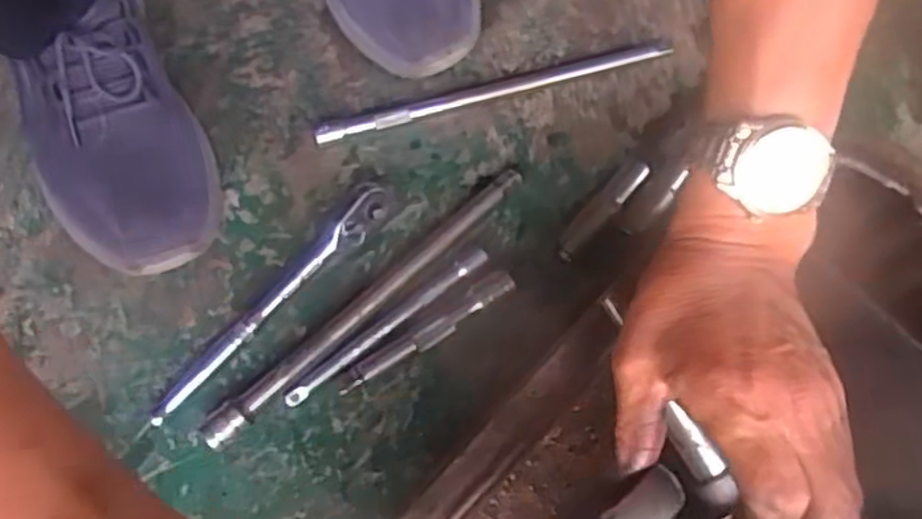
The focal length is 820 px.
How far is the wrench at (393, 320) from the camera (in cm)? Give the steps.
Opposite edges: (285, 404), (483, 249)
True size parallel to the image plane ≈ 15.6 cm
Size in pixels = √((483 − 285)² + (404 − 249)²) = 251 px
Depth = focal length × true size ÷ size in pixels = 820 × 15.6 ÷ 251 = 51.0 cm
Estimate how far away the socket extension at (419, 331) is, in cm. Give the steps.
Opposite edges: (340, 392), (511, 275)
True size parallel to the image plane ≈ 12.7 cm
Size in pixels = √((511 − 340)² + (392 − 275)²) = 207 px
Depth = focal length × true size ÷ size in pixels = 820 × 12.7 ÷ 207 = 50.3 cm
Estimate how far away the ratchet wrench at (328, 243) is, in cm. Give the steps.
Opposite edges: (385, 186), (158, 426)
True size parallel to the image plane ≈ 20.6 cm
Size in pixels = √((385 − 158)² + (426 − 186)²) = 330 px
Depth = focal length × true size ÷ size in pixels = 820 × 20.6 ÷ 330 = 51.2 cm
